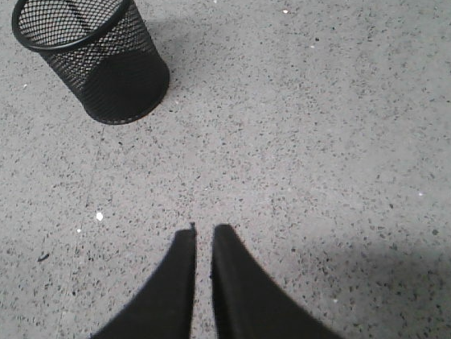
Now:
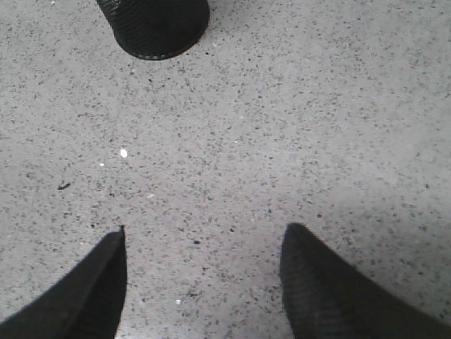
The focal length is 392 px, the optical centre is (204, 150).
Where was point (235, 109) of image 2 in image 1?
[202, 158]
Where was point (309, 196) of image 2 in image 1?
[281, 231]
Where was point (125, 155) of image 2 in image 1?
[100, 218]
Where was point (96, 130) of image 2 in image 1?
[71, 198]
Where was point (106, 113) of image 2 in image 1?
[80, 180]
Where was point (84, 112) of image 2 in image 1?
[60, 182]
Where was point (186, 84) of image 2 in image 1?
[154, 141]
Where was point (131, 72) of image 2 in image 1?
[102, 138]
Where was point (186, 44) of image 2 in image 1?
[151, 105]
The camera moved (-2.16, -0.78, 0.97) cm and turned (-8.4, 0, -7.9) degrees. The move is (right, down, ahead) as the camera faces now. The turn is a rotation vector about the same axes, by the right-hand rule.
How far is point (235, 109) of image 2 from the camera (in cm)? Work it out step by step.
Match in image 1: (202, 158)
Lens distortion: small
Without the rotation = (202, 158) rotated by (8.4, 0, 7.9) degrees = (205, 100)
Parallax in x = 205 - 235 = -30 px
Pixels from centre = 205 - 204 = 1 px
Depth = (focal length * move right - pixels from centre * move ahead) / parallax = (392 * (-2.16) - 1 * 0.97) / (-30) = (-846.72 - 0.97) / (-30) = -847.69 / (-30) = 28.3 cm
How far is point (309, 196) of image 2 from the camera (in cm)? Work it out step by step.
Match in image 1: (281, 231)
Lens distortion: small
Without the rotation = (281, 231) rotated by (8.4, 0, 7.9) degrees = (272, 182)
Parallax in x = 272 - 309 = -37 px
Pixels from centre = 272 - 204 = 68 px
Depth = (focal length * move right - pixels from centre * move ahead) / parallax = (392 * (-2.16) - 68 * 0.97) / (-37) = (-846.72 - 65.96) / (-37) = -912.68 / (-37) = 24.7 cm
